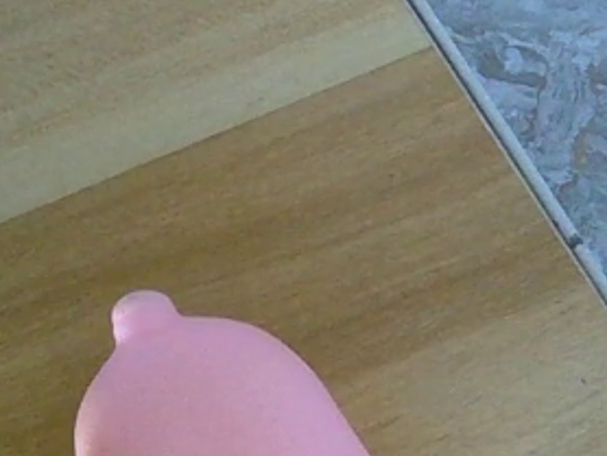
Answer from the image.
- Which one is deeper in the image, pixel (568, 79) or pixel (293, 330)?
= pixel (568, 79)
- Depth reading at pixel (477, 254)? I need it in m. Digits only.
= 0.12
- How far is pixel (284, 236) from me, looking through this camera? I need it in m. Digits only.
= 0.12
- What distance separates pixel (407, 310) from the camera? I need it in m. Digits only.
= 0.12
